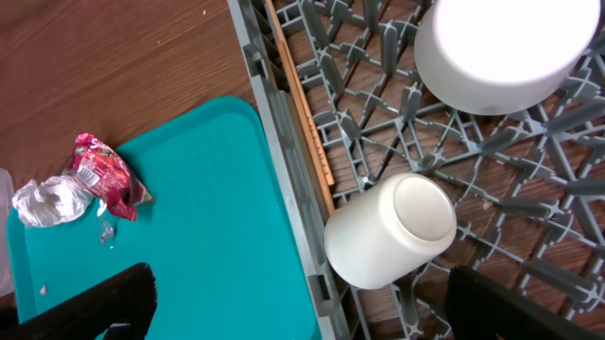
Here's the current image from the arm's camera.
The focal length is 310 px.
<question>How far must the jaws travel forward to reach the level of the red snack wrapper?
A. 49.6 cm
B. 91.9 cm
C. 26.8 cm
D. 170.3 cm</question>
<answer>C.</answer>
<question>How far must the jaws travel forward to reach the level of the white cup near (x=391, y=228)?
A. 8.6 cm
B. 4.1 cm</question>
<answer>A.</answer>
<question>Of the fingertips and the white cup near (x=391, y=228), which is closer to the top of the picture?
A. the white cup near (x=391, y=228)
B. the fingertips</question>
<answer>A.</answer>
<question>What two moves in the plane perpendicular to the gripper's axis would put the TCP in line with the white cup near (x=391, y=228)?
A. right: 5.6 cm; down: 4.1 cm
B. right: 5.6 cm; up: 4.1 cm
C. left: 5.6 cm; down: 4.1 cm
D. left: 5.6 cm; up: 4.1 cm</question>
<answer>A.</answer>
